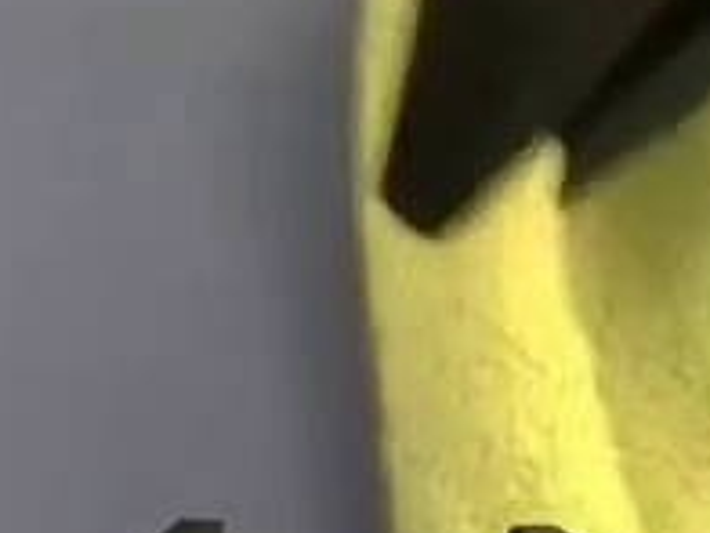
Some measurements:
**Range to the spot at <661, 255> (centimetres)? No need to be exact.**
17

**Going by depth from the camera, is the spot at <204, 436> the nearer one relative to the spot at <19, 67>? (yes/no)**
yes

**Between the spot at <19, 67> and the spot at <208, 106>, what's the distance (centimetres)? No need to be exact.**
3

**Please tell me the depth of the spot at <74, 360> as seen from the camera. Report lengths in centimetres. No need to be exact.**
17

**Length of the straight line joining the spot at <204, 436> and the spot at <74, 360> (centimetres)? No need to be exact.**
2

**So which is further, the spot at <697, 302> or the spot at <248, 38>?**
spot at <248, 38>

**What's the camera's distance to the spot at <208, 106> (centimetres)? No need to be exact.**
20

